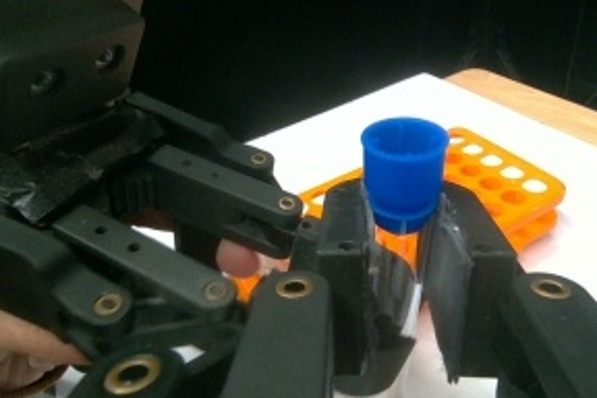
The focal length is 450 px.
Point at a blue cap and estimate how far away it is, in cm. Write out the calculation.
Pixel: (405, 141)
Opposite edges: (405, 119), (405, 233)
Size in pixels = 233 − 119 = 114 px
True size ≈ 2.0 cm
Depth = focal length × true size / size in pixels = 450 × 2.0 / 114 = 7.9 cm
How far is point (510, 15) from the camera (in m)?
1.49
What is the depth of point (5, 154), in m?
0.12
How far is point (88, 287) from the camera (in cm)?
10.2
